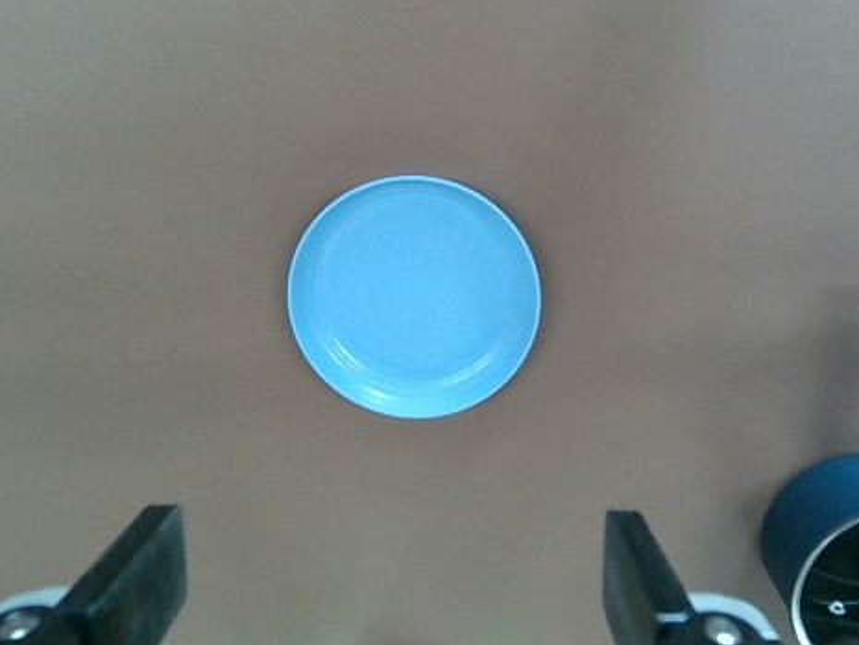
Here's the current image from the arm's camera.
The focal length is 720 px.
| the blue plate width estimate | 20.0 centimetres. |
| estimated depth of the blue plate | 57.5 centimetres. |
